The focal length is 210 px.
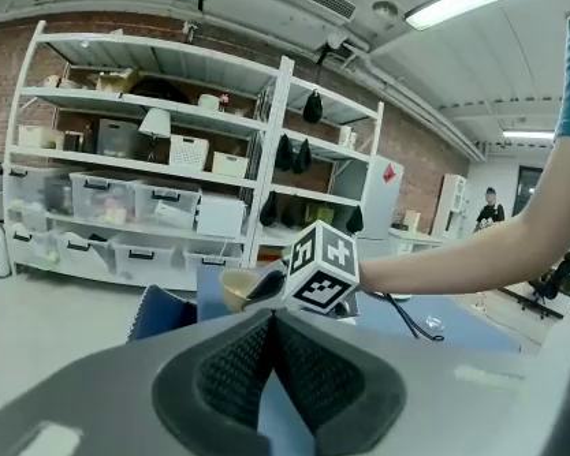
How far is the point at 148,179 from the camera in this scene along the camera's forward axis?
136.7 cm

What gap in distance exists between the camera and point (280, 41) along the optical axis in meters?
1.589

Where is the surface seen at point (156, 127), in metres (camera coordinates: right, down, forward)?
(-0.818, -0.637, 1.087)

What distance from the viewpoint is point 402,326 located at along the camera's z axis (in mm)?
460

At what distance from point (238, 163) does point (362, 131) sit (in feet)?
6.100

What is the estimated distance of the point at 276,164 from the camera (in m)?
1.447

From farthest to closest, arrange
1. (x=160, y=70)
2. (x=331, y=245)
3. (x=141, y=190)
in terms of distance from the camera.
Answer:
(x=160, y=70)
(x=141, y=190)
(x=331, y=245)

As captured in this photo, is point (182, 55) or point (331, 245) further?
point (182, 55)

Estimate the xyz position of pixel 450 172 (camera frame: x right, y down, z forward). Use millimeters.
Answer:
(3303, -1041, 3443)

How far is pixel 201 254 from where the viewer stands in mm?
1355

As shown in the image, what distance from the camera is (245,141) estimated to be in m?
1.900

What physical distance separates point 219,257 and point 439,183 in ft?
13.222

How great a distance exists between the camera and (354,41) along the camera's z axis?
157.6 centimetres

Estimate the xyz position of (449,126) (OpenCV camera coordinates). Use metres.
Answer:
(2.512, -1.487, 2.474)

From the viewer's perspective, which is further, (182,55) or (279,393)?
(182,55)

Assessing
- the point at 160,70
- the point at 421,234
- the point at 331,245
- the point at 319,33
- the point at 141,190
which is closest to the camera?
the point at 331,245

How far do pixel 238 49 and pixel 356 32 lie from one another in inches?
50.83

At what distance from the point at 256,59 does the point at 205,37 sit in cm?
56.0

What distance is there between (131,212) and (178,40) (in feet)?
5.625

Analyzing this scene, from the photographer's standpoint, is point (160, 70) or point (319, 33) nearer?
point (160, 70)

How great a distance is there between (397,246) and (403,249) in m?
0.147

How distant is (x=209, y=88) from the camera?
1.598 metres

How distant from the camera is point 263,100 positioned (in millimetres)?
1703
